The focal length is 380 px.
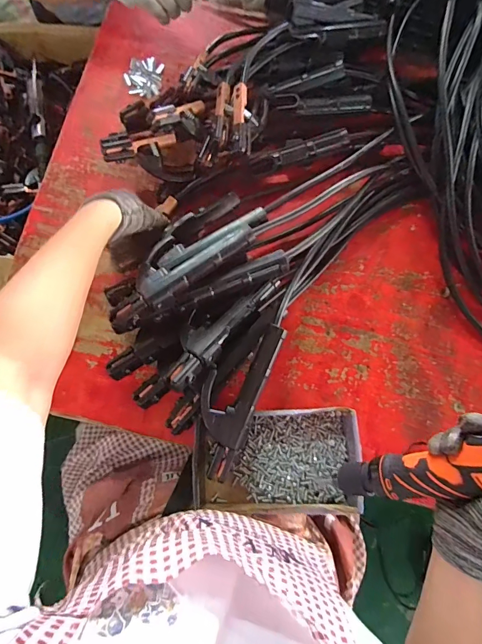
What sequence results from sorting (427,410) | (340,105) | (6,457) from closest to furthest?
(6,457)
(427,410)
(340,105)

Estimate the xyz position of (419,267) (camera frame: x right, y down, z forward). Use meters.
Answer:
(0.269, -0.082, 0.576)

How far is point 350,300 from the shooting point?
0.57 metres

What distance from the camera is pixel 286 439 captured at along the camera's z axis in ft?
1.67

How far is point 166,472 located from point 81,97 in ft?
2.06

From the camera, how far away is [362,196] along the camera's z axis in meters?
0.56

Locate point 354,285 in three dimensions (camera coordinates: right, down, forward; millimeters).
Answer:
(168, -54, 568)

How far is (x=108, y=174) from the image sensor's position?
0.62 metres

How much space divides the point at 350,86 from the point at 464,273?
1.126ft

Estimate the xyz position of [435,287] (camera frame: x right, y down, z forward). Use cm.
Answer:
(28.9, -5.1, 56.6)

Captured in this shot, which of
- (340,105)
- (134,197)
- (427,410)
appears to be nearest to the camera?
(134,197)

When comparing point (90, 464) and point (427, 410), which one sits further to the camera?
point (90, 464)

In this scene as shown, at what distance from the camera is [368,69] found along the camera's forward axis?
2.198 ft

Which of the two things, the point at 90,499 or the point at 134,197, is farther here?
the point at 90,499

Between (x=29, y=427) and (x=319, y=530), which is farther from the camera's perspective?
(x=319, y=530)

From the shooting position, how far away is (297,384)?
0.54 m

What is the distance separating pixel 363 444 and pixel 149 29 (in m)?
0.77

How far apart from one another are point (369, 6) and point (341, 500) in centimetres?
73.8

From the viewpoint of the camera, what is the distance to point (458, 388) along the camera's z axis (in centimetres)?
53.5

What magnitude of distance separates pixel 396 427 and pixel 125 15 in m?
0.81

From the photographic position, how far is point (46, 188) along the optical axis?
61.2 centimetres

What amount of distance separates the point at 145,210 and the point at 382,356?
37.9 centimetres

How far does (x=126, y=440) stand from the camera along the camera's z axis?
0.63m
